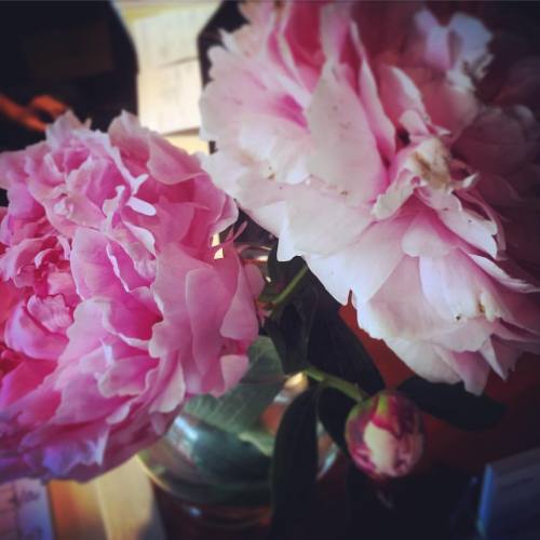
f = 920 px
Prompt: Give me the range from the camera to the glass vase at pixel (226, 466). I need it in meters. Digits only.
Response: 0.536

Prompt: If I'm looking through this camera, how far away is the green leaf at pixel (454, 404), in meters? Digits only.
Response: 0.455

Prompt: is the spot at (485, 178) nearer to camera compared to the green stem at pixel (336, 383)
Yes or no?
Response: Yes.

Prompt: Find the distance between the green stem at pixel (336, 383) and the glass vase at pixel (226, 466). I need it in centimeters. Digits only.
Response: 12.1

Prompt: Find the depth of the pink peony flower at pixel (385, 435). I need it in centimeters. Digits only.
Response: 39.4

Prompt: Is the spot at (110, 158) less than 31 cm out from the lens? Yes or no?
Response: No.

